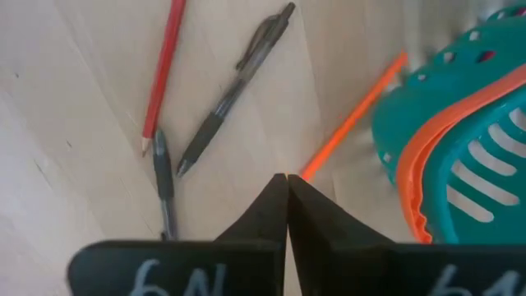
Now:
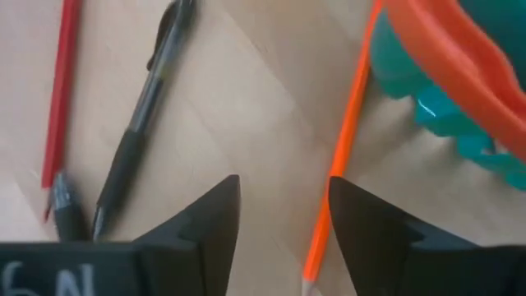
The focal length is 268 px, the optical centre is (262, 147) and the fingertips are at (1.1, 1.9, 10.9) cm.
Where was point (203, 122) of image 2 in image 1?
[260, 116]
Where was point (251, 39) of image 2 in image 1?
[312, 65]
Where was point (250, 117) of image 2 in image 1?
[289, 121]
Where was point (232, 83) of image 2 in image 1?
[287, 94]
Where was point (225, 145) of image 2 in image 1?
[268, 134]
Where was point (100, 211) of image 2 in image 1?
[185, 162]
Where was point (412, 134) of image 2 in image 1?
[373, 153]
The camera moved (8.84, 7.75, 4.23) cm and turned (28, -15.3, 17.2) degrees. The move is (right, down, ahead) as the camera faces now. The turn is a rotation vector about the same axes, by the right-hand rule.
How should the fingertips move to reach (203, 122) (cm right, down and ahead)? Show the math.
Same point in image 1: (260, 116)
Lens distortion: small
Corrected for the turn = (260, 116) rotated by (-28, 15.3, -17.2) degrees = (347, 242)
Disparity in x = 347 - 203 = 144 px
Pixels from centre = 347 - 262 = 85 px
Depth = (focal length · move right - pixels from centre · move ahead) / disparity = (268 · 8.84 - 85 · 4.23) / 144 = (2369.12 - 359.55) / 144 = 2009.57 / 144 = 14.0 cm
Right of the camera = (x - centre x) · depth / focal length = (203 - 262) · 14.0 / 268 = -3.1 cm
Down from the camera = (y - centre y) · depth / focal length = (122 - 147) · 14.0 / 268 = -1.3 cm
From the fingertips = (right, down, depth) - fingertips = (-3.1, -1.3, 14.0) - (1.1, 1.9, 10.9) = (-4.2, -3.2, 3.1) cm
Would the fingertips close on that exact spot? no
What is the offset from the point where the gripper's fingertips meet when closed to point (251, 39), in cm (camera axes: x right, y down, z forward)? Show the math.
Same point in image 1: (312, 65)
Lens distortion: small
Corrected for the turn = (312, 65) rotated by (-28, 15.3, -17.2) degrees = (380, 174)
Disparity in y = 174 - 39 = 135 px
Pixels from centre = 174 - 147 = 27 px
Depth = (focal length · move down - pixels from centre · move ahead) / disparity = (268 · 7.75 - 27 · 4.23) / 135 = (2077 - 114.21) / 135 = 1962.79 / 135 = 14.5 cm
Right of the camera = (x - centre x) · depth / focal length = (251 - 262) · 14.5 / 268 = -0.6 cm
Down from the camera = (y - centre y) · depth / focal length = (39 - 147) · 14.5 / 268 = -5.8 cm
From the fingertips = (right, down, depth) - fingertips = (-0.6, -5.8, 14.5) - (1.1, 1.9, 10.9) = (-1.7, -7.7, 3.6) cm
Would the fingertips close on that exact spot? no
